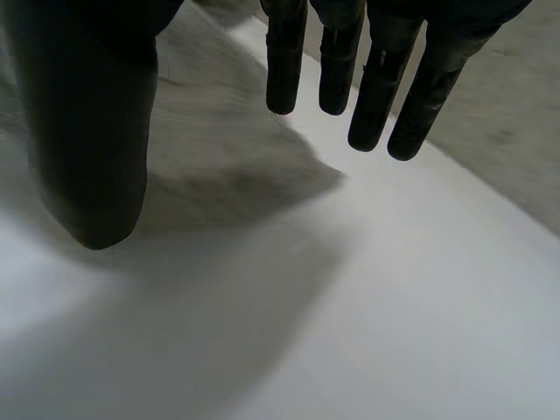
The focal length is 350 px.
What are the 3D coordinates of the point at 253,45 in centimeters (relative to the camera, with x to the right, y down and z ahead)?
(-3.8, -25.9, 55.2)

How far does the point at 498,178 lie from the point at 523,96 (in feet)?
0.419

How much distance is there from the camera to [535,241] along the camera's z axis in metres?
0.448

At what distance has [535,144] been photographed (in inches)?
20.28

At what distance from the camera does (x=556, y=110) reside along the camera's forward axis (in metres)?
0.492

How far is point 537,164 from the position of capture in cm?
52.0

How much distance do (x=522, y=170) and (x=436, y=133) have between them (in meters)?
0.141

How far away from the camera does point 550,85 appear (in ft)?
1.601

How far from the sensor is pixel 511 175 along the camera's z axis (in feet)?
1.778

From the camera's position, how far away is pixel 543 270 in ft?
1.250

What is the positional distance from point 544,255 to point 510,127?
211mm

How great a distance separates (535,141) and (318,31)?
0.416m

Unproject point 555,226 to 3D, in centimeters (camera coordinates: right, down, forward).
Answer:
(42.9, 2.9, 52.6)

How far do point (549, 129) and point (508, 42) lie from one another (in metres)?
0.141

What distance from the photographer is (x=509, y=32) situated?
49.9 cm

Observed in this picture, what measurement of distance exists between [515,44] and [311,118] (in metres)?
0.351

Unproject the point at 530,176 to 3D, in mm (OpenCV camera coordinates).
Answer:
(393, -48, 528)

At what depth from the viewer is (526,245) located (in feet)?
1.389
